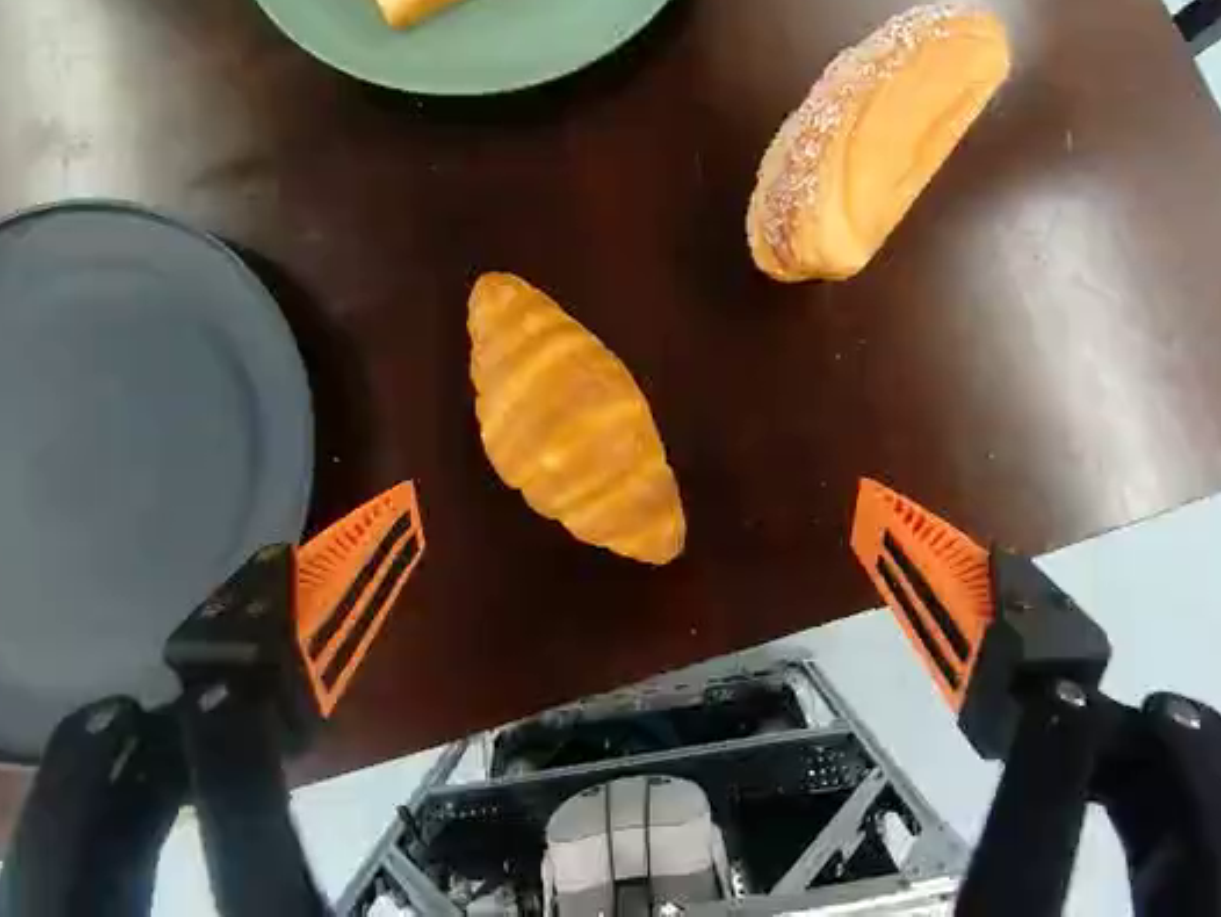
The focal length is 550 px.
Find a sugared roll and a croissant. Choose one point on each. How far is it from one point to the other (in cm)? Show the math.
Sugared roll: at (878, 149), depth ≈ 21.3 cm
Croissant: at (576, 421), depth ≈ 21.1 cm
Difference across the image ≈ 15.6 cm
Depth difference = 21.3 - 21.1 = 0.2 cm
Total distance = sqrt(difference across the image^2 + depth difference^2) = sqrt(15.6^2 + 0.2^2) = 15.6 cm
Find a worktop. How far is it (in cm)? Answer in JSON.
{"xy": [767, 398], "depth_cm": 25.5}
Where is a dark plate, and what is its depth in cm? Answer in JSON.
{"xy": [80, 456], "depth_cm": 25.6}
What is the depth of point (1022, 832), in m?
0.081
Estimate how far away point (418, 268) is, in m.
0.269
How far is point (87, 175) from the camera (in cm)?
28.0
